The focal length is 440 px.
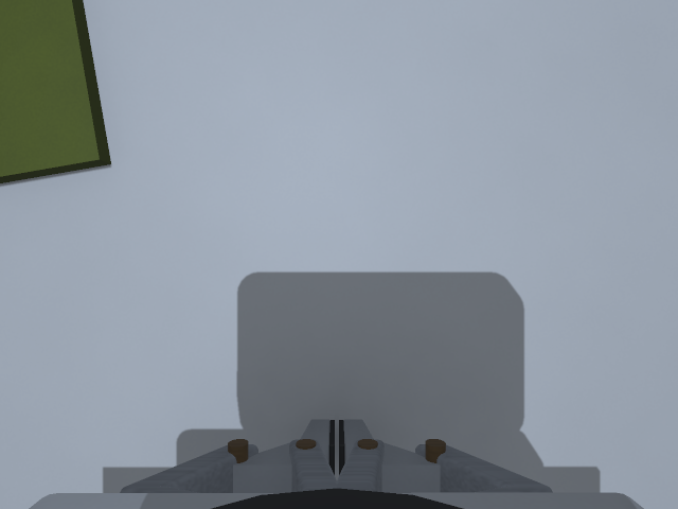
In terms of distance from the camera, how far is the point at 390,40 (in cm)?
12.6

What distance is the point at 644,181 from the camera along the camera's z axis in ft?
0.415

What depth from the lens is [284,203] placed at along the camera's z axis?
126 millimetres

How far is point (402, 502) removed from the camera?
0.108 feet

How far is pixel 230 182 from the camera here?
0.126 meters

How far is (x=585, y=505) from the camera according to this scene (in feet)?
0.209

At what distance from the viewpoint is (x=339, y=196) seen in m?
0.126

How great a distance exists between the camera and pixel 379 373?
12.6 centimetres

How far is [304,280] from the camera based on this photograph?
0.414 ft
